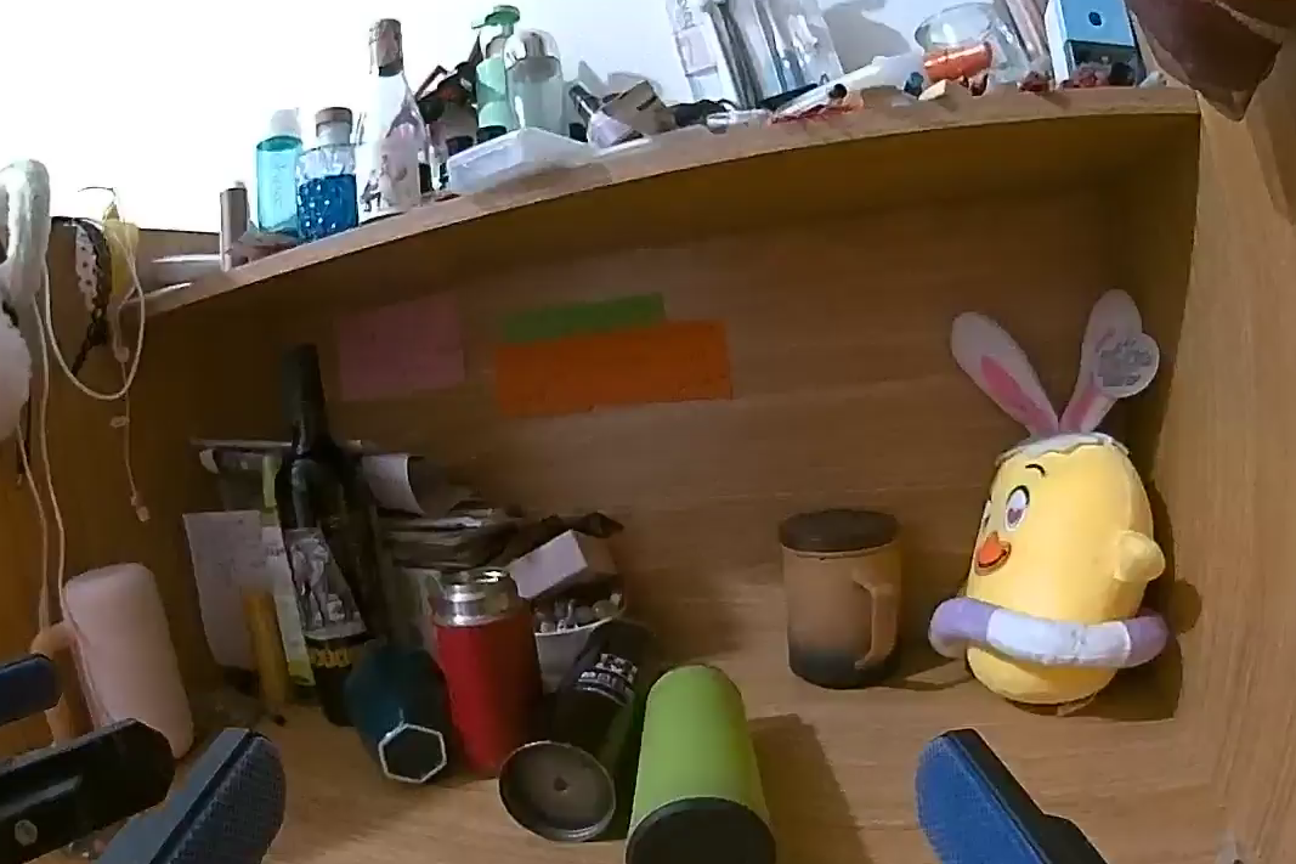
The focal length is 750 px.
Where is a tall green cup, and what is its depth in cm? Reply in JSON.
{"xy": [696, 842], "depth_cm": 30.0}
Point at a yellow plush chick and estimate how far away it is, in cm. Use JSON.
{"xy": [1068, 546], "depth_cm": 37.9}
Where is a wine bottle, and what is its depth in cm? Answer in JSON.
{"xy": [324, 507], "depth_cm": 53.1}
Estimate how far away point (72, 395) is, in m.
0.496
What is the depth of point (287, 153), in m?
0.564
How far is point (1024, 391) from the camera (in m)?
0.466
